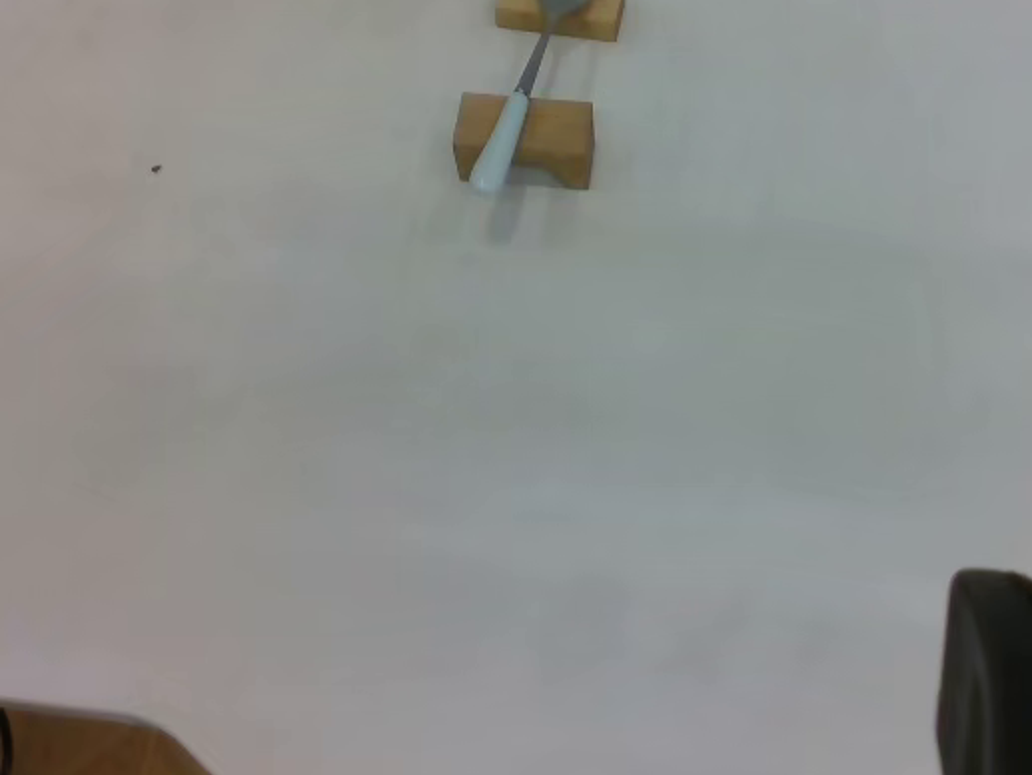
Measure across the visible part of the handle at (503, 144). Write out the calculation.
Actual span ≈ 4.6 cm
Edges: (480, 192), (527, 98)
Span in pixels = √((527 − 480)² + (192 − 98)²) = 105 px
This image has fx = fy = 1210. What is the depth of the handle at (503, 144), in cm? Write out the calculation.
Distance = focal length × actual span ÷ span in pixels = 1210 × 4.6 ÷ 105 = 53.0 cm
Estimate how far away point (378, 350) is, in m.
0.506
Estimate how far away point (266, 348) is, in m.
0.504
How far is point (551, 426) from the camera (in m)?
0.493
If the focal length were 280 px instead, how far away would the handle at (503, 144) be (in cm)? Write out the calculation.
Distance = focal length × actual span ÷ span in pixels = 280 × 4.6 ÷ 105 = 12.3 cm
